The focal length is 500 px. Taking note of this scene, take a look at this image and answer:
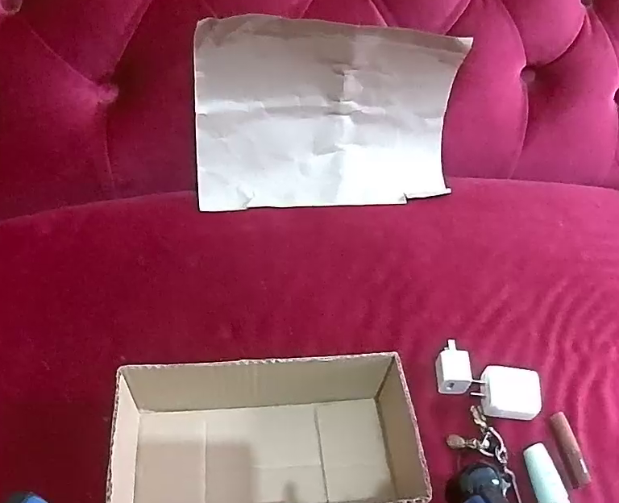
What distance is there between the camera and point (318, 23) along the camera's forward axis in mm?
476

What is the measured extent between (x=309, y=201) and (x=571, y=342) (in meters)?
0.332

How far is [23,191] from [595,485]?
0.713 m

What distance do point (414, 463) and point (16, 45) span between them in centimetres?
57.8

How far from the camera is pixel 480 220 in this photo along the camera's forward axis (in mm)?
585

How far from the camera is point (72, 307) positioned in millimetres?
454

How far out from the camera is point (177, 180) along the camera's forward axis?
59.4cm

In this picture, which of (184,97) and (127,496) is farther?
(184,97)

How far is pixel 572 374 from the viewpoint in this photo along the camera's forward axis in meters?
0.444

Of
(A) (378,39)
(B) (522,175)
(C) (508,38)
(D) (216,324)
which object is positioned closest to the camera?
(D) (216,324)

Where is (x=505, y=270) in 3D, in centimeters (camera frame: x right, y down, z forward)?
(22.0, 1.4, 52.9)

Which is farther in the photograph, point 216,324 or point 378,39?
point 378,39

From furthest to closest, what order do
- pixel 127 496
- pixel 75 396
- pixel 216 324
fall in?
pixel 216 324 > pixel 75 396 > pixel 127 496

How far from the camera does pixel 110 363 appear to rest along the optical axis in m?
0.411

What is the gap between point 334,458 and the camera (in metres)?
0.364

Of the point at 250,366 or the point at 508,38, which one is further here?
the point at 508,38

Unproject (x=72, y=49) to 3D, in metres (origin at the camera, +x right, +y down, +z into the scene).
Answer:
(-0.254, -0.240, 0.484)

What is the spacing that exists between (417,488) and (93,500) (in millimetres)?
244

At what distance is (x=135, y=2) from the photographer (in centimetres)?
47.7

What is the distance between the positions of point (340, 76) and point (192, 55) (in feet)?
0.537

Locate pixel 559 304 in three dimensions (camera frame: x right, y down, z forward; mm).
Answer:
(280, 47, 504)

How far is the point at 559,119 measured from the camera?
2.090 feet

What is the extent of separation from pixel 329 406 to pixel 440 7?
0.469 metres
